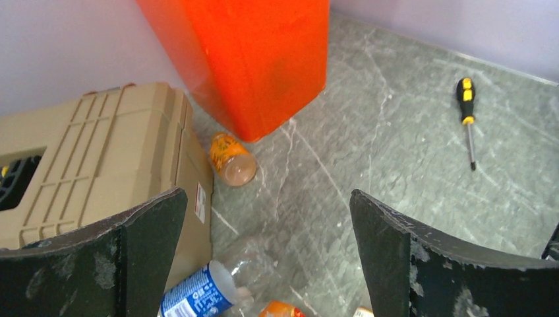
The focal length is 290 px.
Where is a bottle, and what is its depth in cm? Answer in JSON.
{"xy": [233, 161], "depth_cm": 45.6}
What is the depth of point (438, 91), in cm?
56.7
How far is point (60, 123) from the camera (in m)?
0.339
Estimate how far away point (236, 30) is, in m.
0.378
